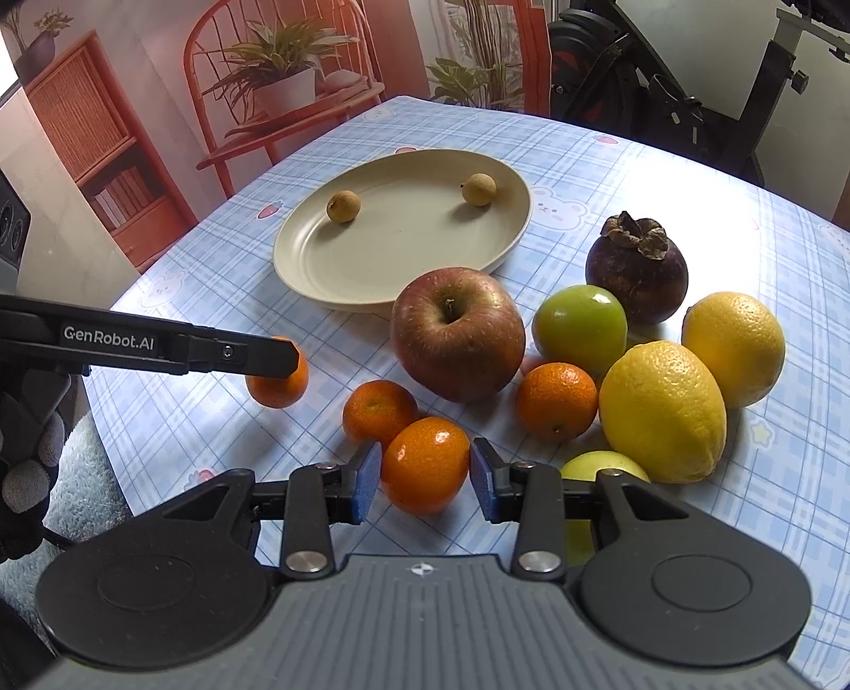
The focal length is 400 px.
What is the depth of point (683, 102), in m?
0.525
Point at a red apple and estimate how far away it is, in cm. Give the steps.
Location: (456, 327)
Edges: (427, 273), (488, 396)
Apparent size = √((488 - 427)² + (396 - 273)²) = 137 px
Physical size ≈ 6.3 cm
Depth = focal length × physical size / apparent size = 400 × 6.3 / 137 = 18.4 cm
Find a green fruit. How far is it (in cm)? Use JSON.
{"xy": [579, 327], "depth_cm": 17.5}
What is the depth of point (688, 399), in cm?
12.6
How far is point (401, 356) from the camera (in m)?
0.182
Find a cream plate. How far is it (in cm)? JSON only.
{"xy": [414, 224], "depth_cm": 30.1}
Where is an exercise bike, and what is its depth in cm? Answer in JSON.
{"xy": [612, 85], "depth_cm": 81.1}
